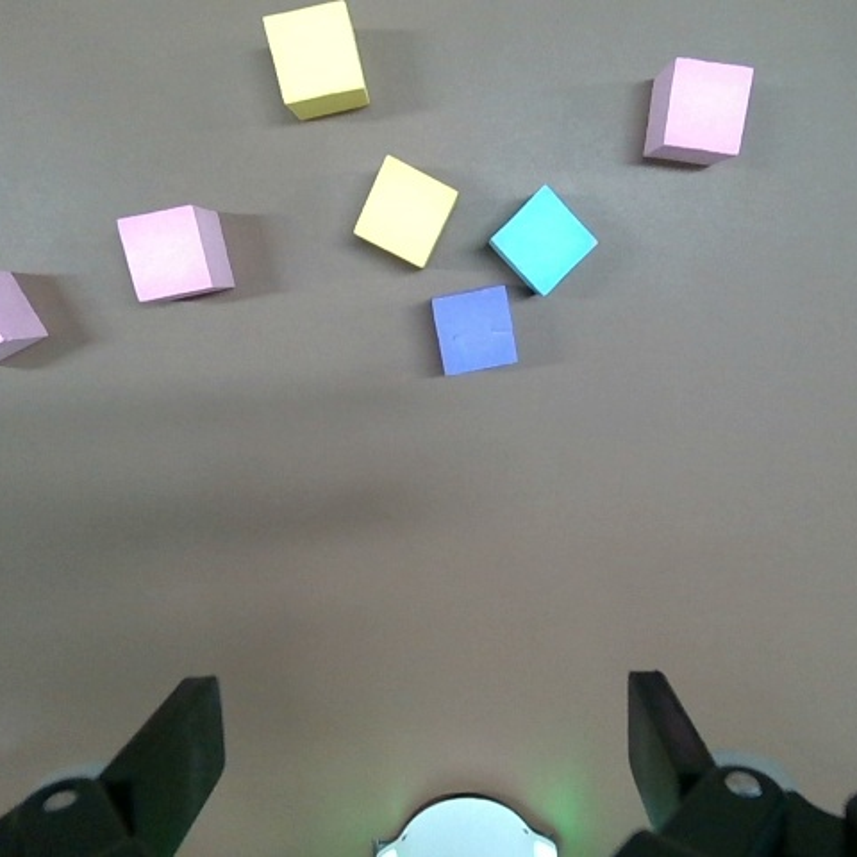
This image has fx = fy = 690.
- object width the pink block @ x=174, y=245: 7.4cm
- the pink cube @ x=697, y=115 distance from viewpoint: 51.7cm
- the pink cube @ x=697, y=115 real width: 7.5cm
